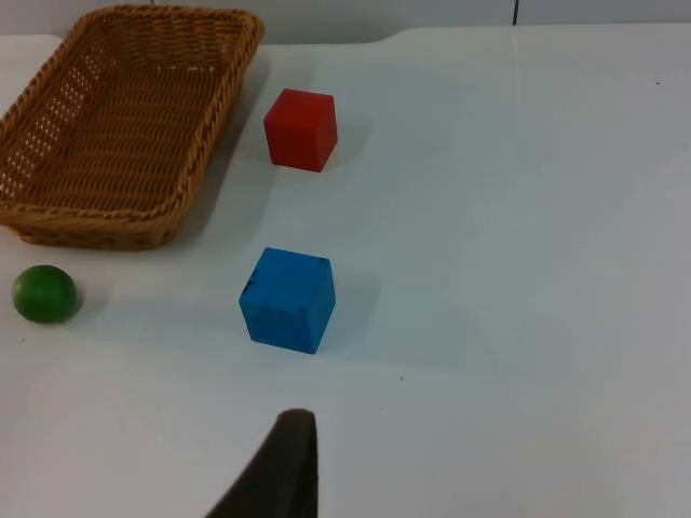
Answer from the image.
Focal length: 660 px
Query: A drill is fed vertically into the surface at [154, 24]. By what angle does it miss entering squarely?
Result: 83°
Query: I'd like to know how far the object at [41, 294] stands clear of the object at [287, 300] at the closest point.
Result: 5 inches
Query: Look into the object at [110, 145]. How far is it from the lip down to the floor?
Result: 2 inches
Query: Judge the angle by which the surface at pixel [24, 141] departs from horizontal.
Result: 77°
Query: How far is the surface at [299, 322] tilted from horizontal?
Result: 90°
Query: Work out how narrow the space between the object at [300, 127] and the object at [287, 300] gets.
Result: 5 inches
